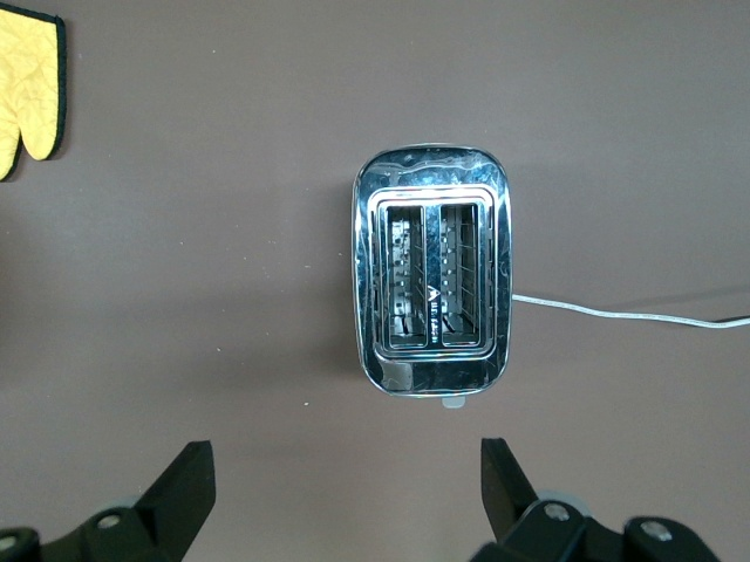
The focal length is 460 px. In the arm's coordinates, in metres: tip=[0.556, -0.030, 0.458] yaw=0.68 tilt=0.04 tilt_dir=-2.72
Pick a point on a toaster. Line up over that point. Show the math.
Toaster: pixel (431, 283)
Spot straight below the gripper: (374, 313)
Gap right in the picture: about 0.057 m
Gap up in the picture: about 0.027 m
Picture right, in the arm's axes = (cos(yaw), sin(yaw)) = (cos(0.68), sin(0.68)) = (0.778, 0.629)
Picture up, in the arm's axes = (-sin(yaw), cos(yaw)) = (-0.629, 0.778)
Move = gap right * picture right + gap up * picture up = 0.057 * (0.778, 0.629) + 0.027 * (-0.629, 0.778) = (0.027, 0.057) m
Goal = tip + move = (0.556, -0.030) + (0.027, 0.057) = (0.583, 0.027) m
Distance to move = sqrt(0.027^2 + 0.057^2) = 0.063 m
Lined up already (within 0.02 m)? 0.063 >= 0.02, so no
